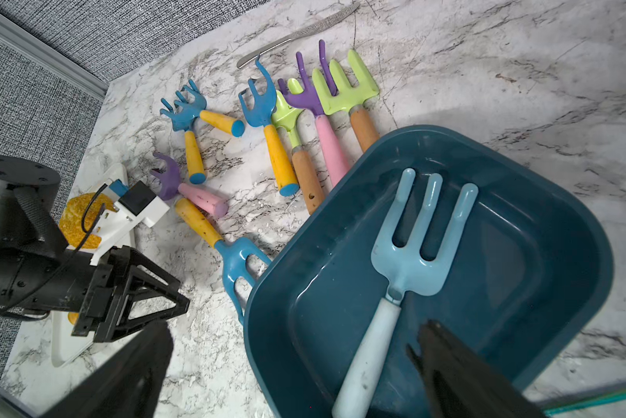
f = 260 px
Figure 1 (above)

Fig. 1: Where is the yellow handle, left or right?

left

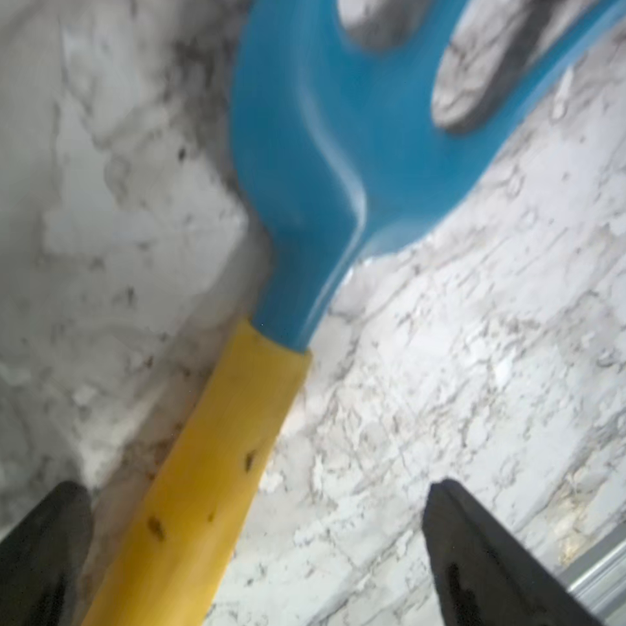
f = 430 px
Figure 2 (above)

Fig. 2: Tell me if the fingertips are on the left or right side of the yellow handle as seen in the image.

right

